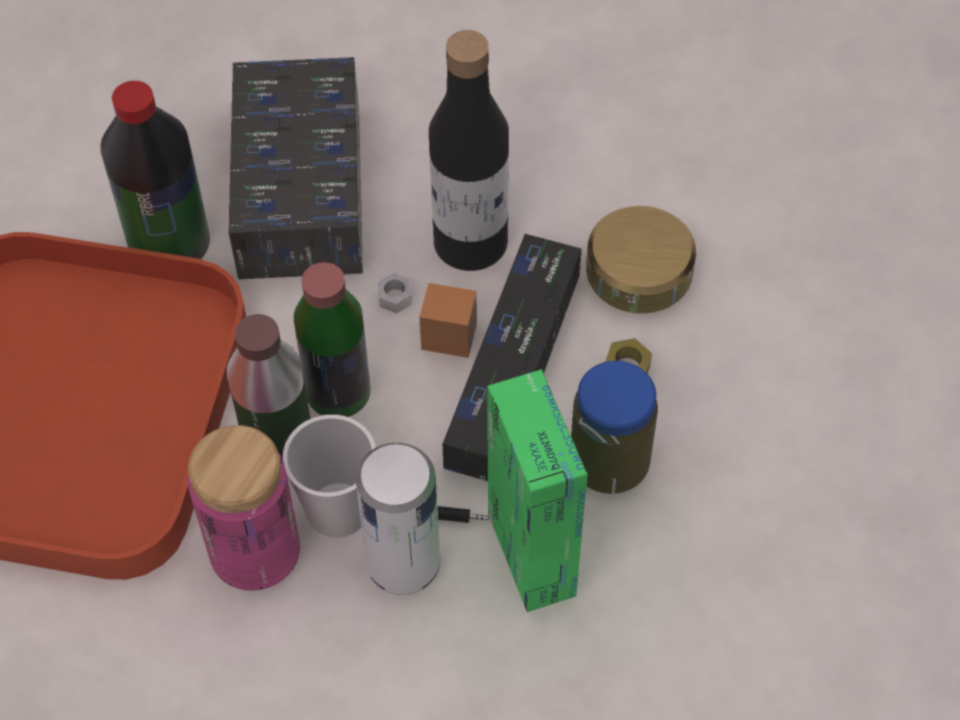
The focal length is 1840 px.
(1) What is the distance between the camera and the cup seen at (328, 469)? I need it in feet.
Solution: The image puts the cup seen at (328, 469) at a depth of 4.4 feet.
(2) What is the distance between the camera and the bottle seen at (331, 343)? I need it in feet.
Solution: The image puts the bottle seen at (331, 343) at a depth of 4.3 feet.
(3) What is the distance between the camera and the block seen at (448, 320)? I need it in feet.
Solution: The image puts the block seen at (448, 320) at a depth of 4.5 feet.
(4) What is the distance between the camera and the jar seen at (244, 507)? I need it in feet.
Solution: The image puts the jar seen at (244, 507) at a depth of 4.0 feet.
